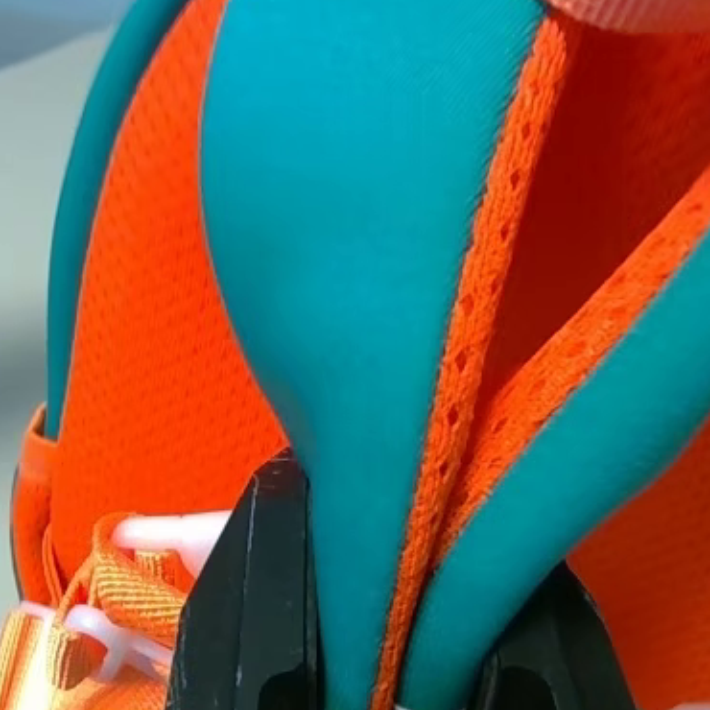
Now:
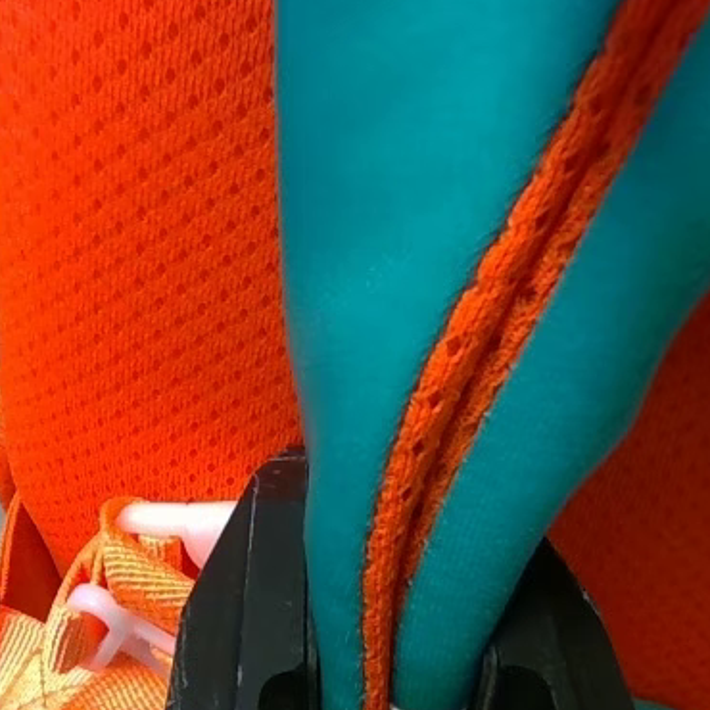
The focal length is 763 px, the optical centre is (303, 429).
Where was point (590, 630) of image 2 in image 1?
on the gripper
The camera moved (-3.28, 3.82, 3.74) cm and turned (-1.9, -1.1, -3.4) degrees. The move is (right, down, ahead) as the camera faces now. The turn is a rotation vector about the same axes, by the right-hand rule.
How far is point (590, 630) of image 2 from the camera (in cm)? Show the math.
In image 1: it moves with the camera, so can't triangulate
Depth: about 7.9 cm
